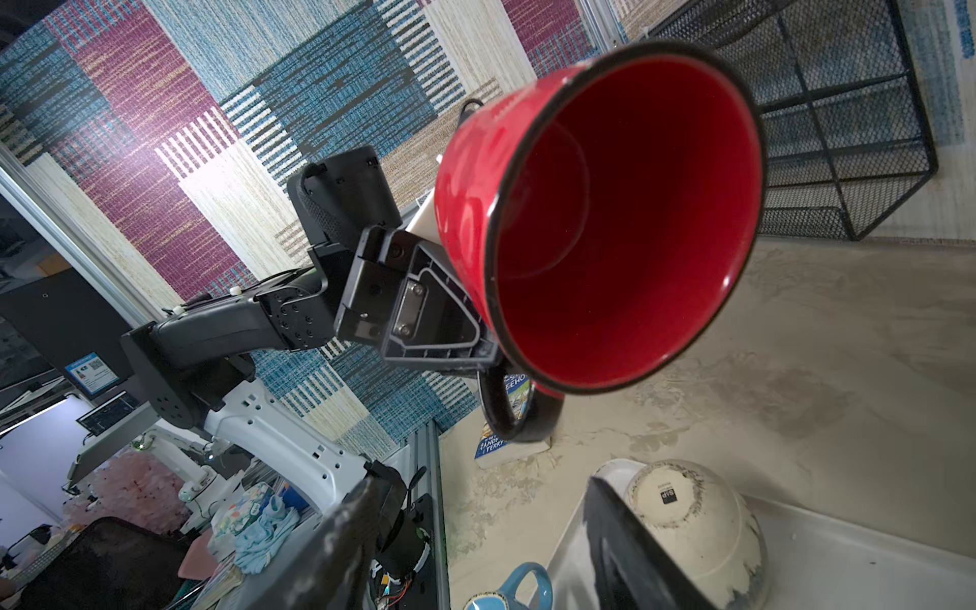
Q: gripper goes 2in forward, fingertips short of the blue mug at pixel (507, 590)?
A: yes
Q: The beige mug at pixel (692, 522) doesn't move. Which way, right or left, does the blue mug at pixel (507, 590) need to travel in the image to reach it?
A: right
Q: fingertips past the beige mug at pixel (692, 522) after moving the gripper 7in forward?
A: yes
